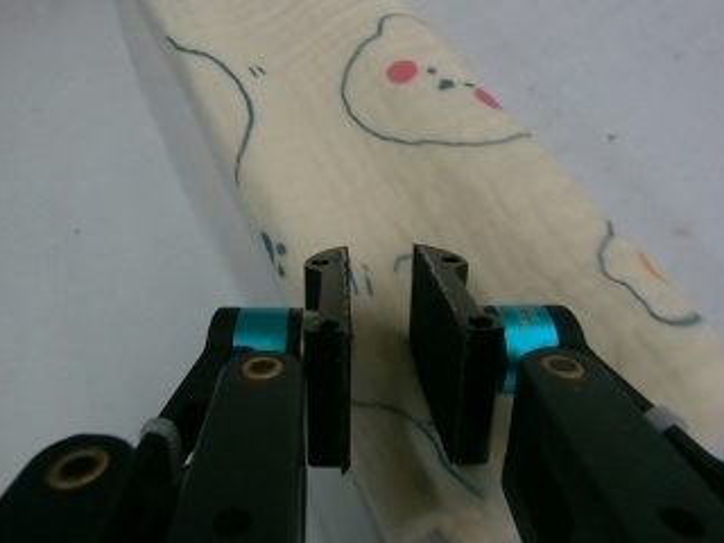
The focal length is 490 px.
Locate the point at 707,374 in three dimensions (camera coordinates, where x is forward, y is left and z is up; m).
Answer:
(0.093, -0.062, -0.019)

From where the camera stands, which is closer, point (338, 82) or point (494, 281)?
point (494, 281)

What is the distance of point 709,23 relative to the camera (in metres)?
0.150

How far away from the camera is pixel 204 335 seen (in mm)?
129

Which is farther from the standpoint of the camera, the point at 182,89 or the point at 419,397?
the point at 182,89

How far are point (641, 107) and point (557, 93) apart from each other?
0.022 m

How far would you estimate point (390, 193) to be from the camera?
125mm

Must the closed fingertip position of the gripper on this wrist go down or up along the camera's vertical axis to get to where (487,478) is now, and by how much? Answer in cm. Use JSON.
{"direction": "down", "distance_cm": 3.0}

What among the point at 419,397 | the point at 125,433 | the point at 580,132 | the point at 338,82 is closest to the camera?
the point at 419,397

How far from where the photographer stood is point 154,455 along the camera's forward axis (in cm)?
5.5

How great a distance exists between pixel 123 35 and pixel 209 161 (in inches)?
3.45

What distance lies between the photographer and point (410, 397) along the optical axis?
0.096 metres

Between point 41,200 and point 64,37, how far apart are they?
0.088 m

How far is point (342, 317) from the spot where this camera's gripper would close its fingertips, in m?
0.039

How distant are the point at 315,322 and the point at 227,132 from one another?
0.108 meters

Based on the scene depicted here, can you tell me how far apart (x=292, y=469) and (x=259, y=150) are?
4.79 inches

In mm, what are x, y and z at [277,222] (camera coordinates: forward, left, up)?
(136, 24, 14)

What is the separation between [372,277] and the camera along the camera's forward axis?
11.3 centimetres

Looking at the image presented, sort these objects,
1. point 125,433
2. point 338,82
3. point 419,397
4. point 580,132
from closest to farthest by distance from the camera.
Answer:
1. point 419,397
2. point 125,433
3. point 580,132
4. point 338,82

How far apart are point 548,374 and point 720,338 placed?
0.070 m

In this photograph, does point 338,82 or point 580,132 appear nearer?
point 580,132

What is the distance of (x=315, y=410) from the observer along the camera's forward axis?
7.2cm

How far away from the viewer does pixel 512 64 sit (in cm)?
15.5

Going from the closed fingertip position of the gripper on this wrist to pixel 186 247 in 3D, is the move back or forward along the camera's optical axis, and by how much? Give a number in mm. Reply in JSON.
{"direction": "forward", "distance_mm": 30}

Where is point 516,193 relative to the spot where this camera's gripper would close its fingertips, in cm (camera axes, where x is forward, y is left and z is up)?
(1.2, -3.7, 2.6)

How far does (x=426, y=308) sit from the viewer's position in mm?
91

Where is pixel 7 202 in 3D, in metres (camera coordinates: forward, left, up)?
(0.163, 0.124, 0.024)
